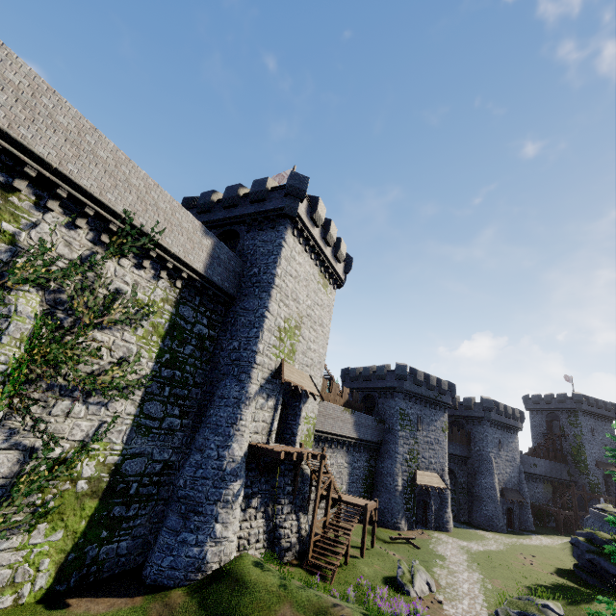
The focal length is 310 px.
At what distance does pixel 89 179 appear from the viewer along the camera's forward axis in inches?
466

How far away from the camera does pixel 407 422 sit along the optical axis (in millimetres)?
36375

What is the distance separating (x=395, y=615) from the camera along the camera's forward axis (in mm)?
13164

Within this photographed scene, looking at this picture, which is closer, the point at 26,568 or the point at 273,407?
the point at 26,568

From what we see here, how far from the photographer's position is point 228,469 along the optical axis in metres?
14.6

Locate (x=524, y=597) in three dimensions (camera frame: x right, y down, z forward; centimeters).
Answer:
(1232, 1649, 1756)

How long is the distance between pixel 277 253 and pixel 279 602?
1686 centimetres

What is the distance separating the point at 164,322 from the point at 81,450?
6.10 meters

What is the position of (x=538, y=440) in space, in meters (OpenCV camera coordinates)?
(47.99, 27.55, 64.12)

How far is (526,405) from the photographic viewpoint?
6794 cm

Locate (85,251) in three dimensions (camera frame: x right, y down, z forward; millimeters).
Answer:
(-8772, -2217, 12125)

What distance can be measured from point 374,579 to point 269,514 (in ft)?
24.6

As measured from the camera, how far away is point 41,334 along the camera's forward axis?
34.5ft

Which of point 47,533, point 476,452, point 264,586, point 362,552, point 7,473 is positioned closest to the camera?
point 7,473

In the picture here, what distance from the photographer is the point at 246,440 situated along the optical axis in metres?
15.9

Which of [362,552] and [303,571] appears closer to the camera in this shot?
[303,571]

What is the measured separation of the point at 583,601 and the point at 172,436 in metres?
27.9

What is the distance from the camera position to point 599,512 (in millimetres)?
36469

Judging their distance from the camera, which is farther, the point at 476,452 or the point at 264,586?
the point at 476,452

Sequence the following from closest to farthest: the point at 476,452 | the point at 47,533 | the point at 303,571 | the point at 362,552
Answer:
the point at 47,533
the point at 303,571
the point at 362,552
the point at 476,452

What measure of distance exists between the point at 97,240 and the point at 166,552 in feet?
44.1

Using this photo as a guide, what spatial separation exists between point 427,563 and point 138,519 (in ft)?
70.4

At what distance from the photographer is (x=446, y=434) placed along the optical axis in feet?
131
